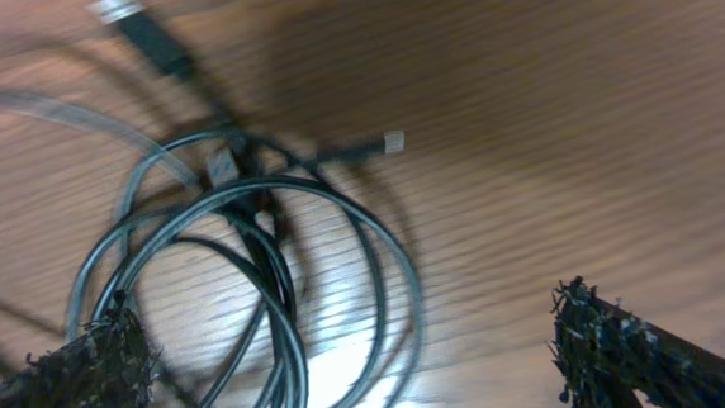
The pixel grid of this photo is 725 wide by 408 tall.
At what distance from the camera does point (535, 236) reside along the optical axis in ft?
0.592

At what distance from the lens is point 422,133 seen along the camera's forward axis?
0.570 ft

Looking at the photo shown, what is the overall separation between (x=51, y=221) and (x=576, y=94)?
0.233 m

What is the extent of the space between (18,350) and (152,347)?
0.064 metres

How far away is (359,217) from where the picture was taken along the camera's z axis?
0.172 meters

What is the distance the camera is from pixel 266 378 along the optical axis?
18.6 cm

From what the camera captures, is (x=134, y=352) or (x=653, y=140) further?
(x=653, y=140)

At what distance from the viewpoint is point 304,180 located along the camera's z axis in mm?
170

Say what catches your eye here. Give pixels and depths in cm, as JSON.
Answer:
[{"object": "dark rectangular plug", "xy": [150, 38], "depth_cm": 16.6}, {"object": "tiny light-tipped plug", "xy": [389, 143], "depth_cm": 17.4}]

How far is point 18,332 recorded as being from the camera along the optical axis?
0.592 feet

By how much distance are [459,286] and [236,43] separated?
0.141 metres

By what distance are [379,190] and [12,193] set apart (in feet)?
0.533

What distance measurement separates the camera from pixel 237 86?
0.556 feet

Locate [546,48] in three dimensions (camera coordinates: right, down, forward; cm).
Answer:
(7.6, -6.4, 17.1)

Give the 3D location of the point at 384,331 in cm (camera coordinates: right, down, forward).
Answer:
(1.0, 5.6, 18.3)

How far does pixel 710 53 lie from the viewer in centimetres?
17.3
